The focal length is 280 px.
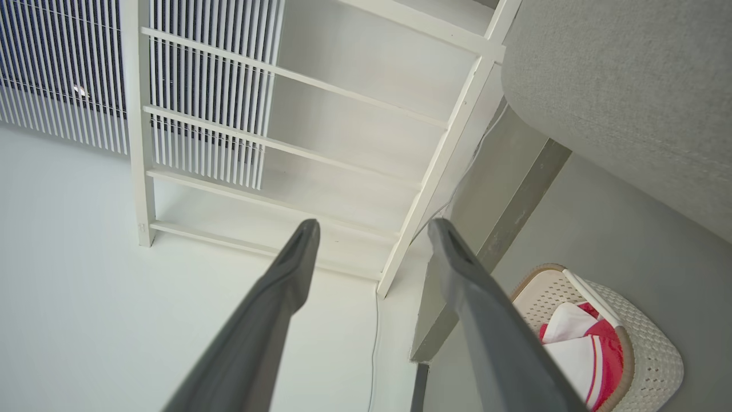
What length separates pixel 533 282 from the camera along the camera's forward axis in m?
0.503

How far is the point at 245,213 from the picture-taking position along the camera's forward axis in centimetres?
103.8

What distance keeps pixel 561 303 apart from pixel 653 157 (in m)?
0.421

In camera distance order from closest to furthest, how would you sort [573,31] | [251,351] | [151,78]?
[251,351] < [573,31] < [151,78]

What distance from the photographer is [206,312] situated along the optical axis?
940mm

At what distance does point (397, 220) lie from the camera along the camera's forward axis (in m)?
1.178

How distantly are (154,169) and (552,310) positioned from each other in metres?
1.128

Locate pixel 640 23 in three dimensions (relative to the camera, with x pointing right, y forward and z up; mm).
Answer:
(195, 187, 128)

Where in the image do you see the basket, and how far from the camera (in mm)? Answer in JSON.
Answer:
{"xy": [658, 355], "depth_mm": 332}

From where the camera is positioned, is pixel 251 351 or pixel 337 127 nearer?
pixel 251 351

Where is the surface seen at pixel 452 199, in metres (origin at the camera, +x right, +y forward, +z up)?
(0.326, 1.074, 0.014)

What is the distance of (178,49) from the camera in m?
0.721

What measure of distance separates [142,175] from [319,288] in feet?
2.230

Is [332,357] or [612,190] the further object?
[332,357]

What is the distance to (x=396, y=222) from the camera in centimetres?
118.3

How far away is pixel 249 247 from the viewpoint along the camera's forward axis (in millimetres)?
1002

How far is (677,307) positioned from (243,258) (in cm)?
110.4

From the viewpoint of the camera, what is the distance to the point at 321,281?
1027 mm
